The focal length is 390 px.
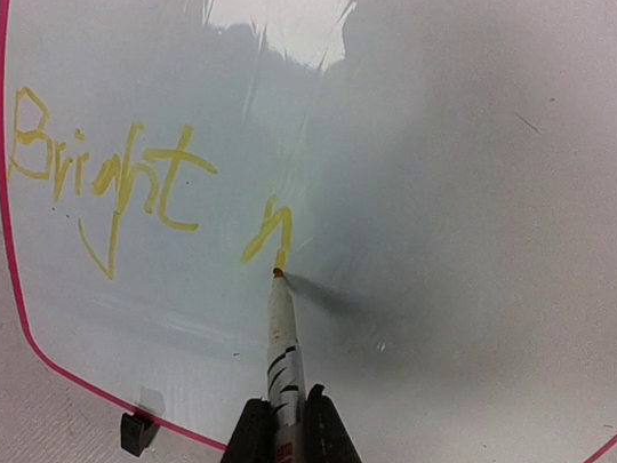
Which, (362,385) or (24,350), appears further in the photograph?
(24,350)

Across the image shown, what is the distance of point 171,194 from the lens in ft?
0.43

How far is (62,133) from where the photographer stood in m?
0.12

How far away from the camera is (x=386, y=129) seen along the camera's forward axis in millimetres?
108

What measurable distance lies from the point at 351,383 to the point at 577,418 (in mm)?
130

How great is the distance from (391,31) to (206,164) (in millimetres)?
70

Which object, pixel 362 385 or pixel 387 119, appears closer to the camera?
pixel 387 119

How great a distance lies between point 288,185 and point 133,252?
0.07 meters

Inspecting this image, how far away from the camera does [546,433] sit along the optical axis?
169mm

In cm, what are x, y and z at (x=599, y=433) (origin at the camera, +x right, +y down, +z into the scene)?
(17.1, 11.9, 16.7)

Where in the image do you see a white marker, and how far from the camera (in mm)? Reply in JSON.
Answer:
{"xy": [283, 342], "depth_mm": 109}

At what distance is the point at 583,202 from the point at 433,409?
113 millimetres

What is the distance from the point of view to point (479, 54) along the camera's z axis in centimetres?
9.3

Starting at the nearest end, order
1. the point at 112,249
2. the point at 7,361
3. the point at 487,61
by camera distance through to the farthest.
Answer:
the point at 487,61 → the point at 112,249 → the point at 7,361

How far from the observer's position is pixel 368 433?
183 mm

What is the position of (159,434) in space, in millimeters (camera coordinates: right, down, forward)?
(-94, 131, 217)

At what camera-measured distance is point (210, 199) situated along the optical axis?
0.13 meters

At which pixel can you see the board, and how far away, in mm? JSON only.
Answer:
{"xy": [443, 113], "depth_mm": 103}

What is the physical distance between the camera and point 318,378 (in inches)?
6.51
